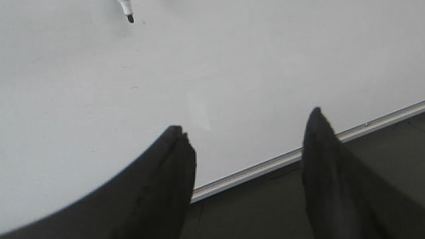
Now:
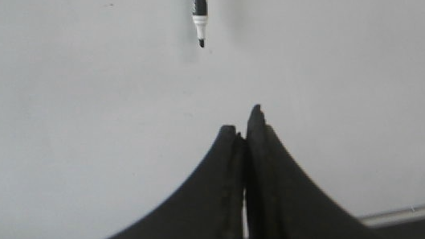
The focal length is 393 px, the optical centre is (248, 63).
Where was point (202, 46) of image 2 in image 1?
[132, 21]
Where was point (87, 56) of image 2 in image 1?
[12, 49]
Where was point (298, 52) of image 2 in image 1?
[234, 7]
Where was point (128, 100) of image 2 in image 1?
[67, 84]
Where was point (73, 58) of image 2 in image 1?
out of view
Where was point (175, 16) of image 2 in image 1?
out of view
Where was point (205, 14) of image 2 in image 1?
out of view
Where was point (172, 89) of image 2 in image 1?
[111, 66]
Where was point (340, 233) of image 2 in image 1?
on the gripper
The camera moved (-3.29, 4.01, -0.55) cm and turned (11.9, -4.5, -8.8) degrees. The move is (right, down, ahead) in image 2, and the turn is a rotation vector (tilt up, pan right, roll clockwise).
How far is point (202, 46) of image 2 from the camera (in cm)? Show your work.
Same point in image 1: (132, 21)
Lens distortion: small
Without the rotation = (132, 21) rotated by (-11.9, 4.5, 8.8) degrees = (167, 88)
Parallax in y = 88 - 46 = 42 px
Pixels from centre = 88 - 63 = 25 px
Depth = (focal length * move down - pixels from centre * move ahead) / parallax = (393 * 4.01 - 25 * (-0.55)) / 42 = (1575.93 - (-13.75)) / 42 = 1589.68 / 42 = 37.8 cm
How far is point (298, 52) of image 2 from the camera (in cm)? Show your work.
Same point in image 1: (234, 7)
Lens distortion: small
Without the rotation = (234, 7) rotated by (-11.9, 4.5, 8.8) degrees = (267, 90)
Parallax in y = 90 - 52 = 38 px
Pixels from centre = 90 - 63 = 27 px
Depth = (focal length * move down - pixels from centre * move ahead) / parallax = (393 * 4.01 - 27 * (-0.55)) / 38 = (1575.93 - (-14.85)) / 38 = 1590.78 / 38 = 41.9 cm
